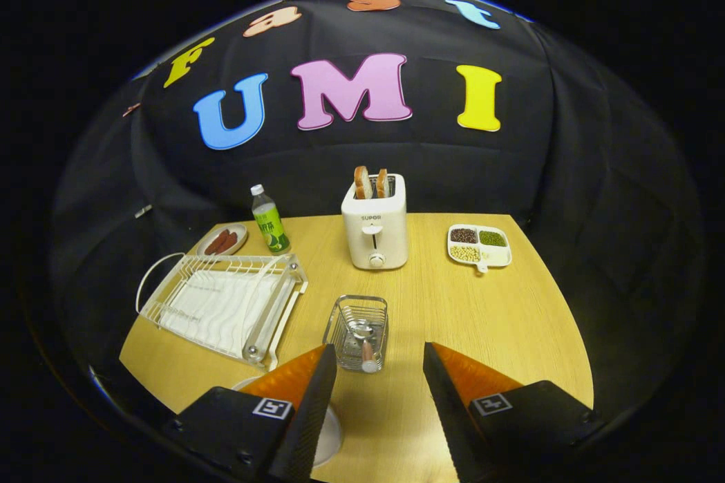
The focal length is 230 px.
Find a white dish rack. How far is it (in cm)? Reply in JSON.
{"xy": [223, 298], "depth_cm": 42.5}
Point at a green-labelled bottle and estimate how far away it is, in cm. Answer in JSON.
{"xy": [266, 213], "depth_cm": 47.7}
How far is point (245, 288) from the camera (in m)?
0.448
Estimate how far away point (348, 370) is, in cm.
29.9
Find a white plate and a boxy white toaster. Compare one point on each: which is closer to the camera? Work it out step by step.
White plate: pixel (238, 229), depth ≈ 66.4 cm
Boxy white toaster: pixel (373, 216), depth ≈ 39.4 cm
Comparison: 39.4 < 66.4
Answer: boxy white toaster
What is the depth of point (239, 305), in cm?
40.8
